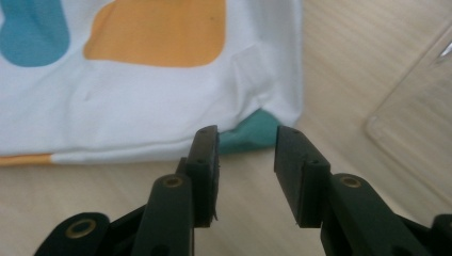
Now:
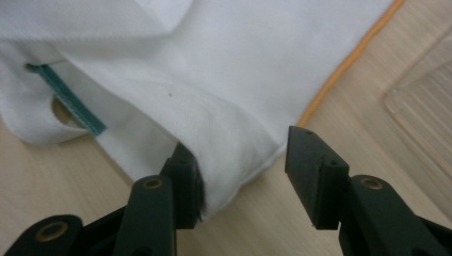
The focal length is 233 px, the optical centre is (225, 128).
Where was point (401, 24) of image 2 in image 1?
[379, 45]
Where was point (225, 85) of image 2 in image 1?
hidden
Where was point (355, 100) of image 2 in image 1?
[333, 131]
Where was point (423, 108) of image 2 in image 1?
[409, 130]
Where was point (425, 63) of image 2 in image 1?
[409, 82]
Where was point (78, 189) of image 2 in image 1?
hidden
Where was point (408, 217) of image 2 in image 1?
on the gripper
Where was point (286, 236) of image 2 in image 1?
out of view
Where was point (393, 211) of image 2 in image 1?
on the gripper
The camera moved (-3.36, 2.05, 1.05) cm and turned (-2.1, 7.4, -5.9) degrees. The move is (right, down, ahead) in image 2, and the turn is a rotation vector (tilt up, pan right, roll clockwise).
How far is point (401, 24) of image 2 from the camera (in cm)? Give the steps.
Same point in image 1: (379, 45)
Lens distortion: small
Corrected for the turn = (379, 45) rotated by (2.1, -7.4, 5.9) degrees = (348, 56)
Parallax in x = 348 - 401 = -53 px
Pixels from centre = 348 - 225 = 123 px
Depth = (focal length * move right - pixels from centre * move ahead) / parallax = (233 * (-3.36) - 123 * 1.05) / (-53) = (-782.88 - 129.15) / (-53) = -912.03 / (-53) = 17.2 cm
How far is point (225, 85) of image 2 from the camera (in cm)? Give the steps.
Same point in image 1: hidden, so can't triangulate
Estimated depth ≈ 12.5 cm
